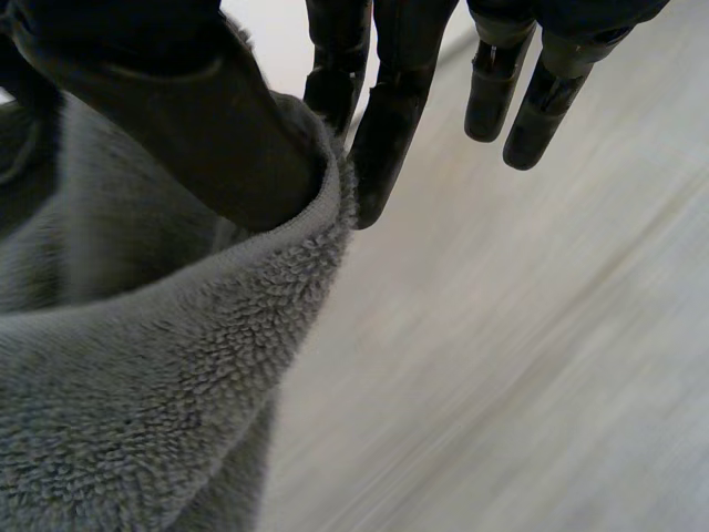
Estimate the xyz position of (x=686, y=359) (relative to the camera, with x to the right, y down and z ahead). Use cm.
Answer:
(36.9, 10.7, 47.5)

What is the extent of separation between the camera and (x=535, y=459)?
0.468 m

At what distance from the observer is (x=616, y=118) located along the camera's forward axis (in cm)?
69.5

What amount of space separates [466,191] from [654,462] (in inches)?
17.19

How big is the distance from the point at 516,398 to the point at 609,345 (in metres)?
0.126

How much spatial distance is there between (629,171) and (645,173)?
0.065 feet

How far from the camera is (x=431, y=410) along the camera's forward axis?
532 mm

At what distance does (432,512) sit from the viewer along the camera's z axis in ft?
1.542

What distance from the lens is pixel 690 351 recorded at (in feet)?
1.569

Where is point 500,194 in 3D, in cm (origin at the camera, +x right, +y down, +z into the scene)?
(23.5, -10.7, 68.4)

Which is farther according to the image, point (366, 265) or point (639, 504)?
point (366, 265)

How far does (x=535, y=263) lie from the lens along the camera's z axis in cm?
59.9

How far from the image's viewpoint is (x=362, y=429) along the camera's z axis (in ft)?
1.788

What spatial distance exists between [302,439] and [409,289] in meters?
0.251

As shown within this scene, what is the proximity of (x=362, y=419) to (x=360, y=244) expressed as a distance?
28.2 centimetres

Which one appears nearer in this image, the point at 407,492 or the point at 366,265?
the point at 407,492

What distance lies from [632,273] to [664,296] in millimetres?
44

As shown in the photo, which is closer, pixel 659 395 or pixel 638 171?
pixel 659 395

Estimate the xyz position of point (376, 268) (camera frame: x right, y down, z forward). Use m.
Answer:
(0.039, 0.010, 0.680)

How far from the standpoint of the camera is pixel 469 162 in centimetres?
74.3

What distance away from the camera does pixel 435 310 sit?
606 mm
